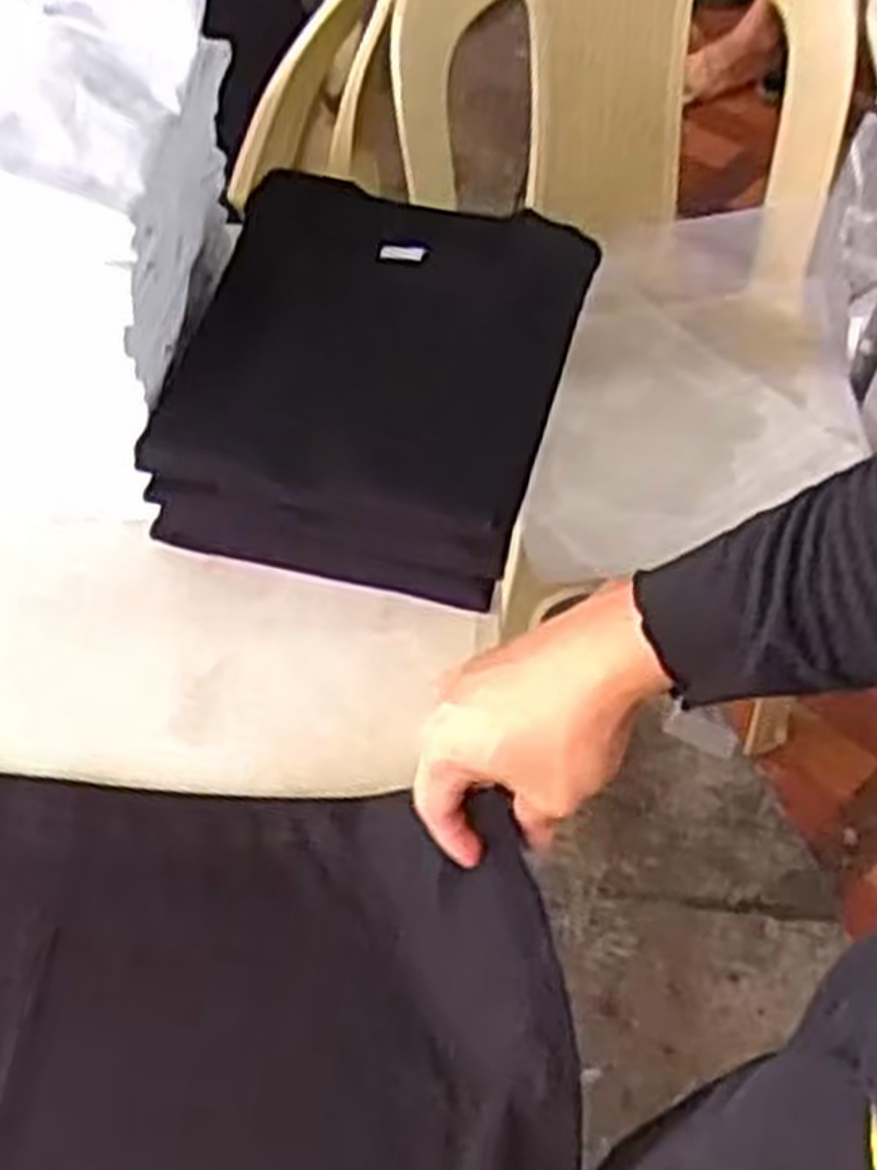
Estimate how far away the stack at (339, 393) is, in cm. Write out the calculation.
Endpoints: (417, 205), (300, 575)
Physical size ~ 24.5 cm
Apparent size = sqrt((417 - 300)**2 + (575 - 205)**2) = 388 px
Focal length ~ 1280 px
Depth = focal length * physical size / apparent size = 1280 * 24.5 / 388 = 80.8 cm
